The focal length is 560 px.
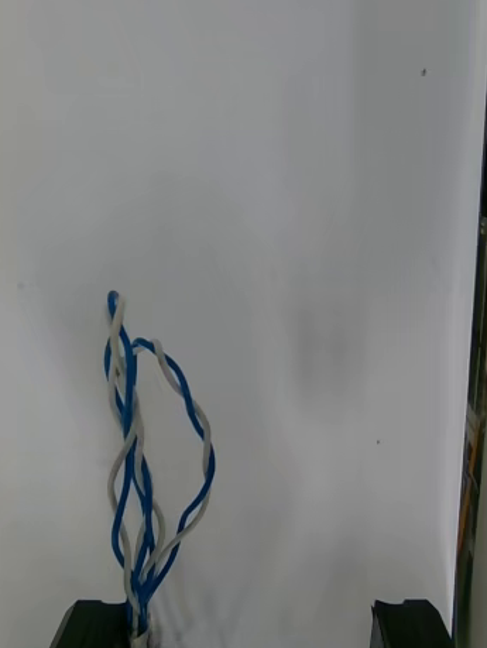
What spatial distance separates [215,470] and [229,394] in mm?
22

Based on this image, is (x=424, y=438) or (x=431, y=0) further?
(x=424, y=438)

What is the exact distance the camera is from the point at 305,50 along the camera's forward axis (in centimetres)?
10.5

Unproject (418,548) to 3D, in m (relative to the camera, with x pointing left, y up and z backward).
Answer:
(-0.046, -0.059, -0.142)

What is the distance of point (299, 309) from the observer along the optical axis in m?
0.122

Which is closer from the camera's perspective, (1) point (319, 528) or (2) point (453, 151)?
(2) point (453, 151)

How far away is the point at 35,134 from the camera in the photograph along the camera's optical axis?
114 mm

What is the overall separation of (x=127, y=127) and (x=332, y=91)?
0.040 metres

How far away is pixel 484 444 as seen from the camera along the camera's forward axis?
12.4cm

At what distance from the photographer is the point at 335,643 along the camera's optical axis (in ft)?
0.510

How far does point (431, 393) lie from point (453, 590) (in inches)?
2.38

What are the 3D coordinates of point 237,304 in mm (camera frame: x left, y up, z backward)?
(1, 4, -123)

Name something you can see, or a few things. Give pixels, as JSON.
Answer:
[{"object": "blue-and-white cable", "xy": [141, 460]}]

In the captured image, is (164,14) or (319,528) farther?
(319,528)

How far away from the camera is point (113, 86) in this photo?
11.0 centimetres

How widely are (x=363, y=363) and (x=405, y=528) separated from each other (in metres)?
0.048

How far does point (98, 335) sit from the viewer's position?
0.422ft

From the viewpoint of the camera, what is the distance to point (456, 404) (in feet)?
0.417
